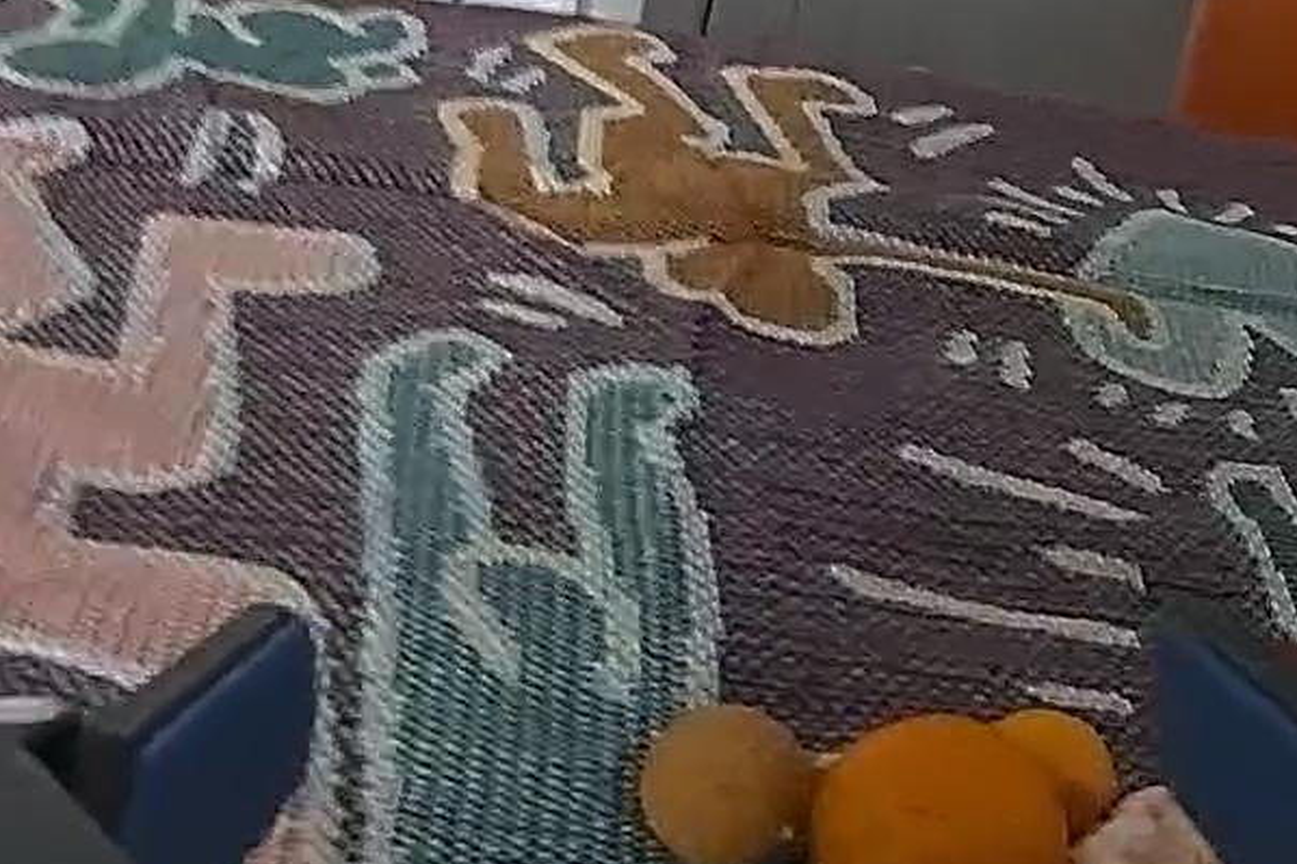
Prompt: A curtain drawn sideways across the camera's view hides the smaller orange fruit @ (1059,756) sooner than the yellowish round fruit @ (724,784). Was it drawn from the right or left?
Response: Right.

Prompt: If the smaller orange fruit @ (1059,756) were packed so it is in the same image column as the yellowish round fruit @ (724,784), would that mean pushing it right?
Response: No.

